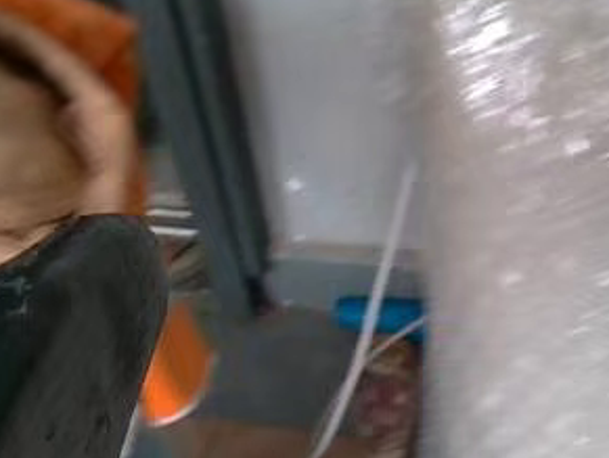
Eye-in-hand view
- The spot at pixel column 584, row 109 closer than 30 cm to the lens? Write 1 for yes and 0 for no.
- 1
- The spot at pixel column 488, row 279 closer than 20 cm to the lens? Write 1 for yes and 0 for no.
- 0
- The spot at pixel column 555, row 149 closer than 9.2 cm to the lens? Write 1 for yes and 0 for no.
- 0
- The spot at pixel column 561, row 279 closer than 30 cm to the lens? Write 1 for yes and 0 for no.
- 1
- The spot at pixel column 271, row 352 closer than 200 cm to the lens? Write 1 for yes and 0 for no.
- 1
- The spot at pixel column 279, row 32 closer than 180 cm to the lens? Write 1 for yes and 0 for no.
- 1
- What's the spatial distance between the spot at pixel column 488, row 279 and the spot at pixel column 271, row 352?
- Looks like 80.6 cm.
